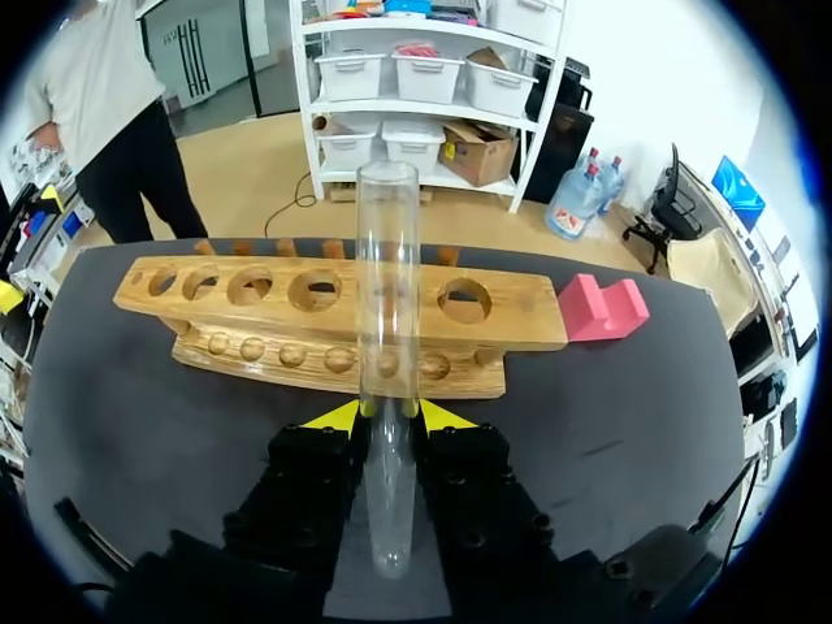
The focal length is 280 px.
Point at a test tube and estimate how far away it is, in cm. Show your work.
Location: (388, 185)
Opposite edges: (360, 369), (417, 369)
Size in pixels = 417 - 360 = 57 px
Actual size ~ 2.0 cm
Depth = focal length * actual size / size in pixels = 280 * 2.0 / 57 = 9.8 cm
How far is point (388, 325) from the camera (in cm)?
9.1
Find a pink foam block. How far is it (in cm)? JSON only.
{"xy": [596, 312], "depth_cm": 16.2}
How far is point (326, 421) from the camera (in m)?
0.090
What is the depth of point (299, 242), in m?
0.234
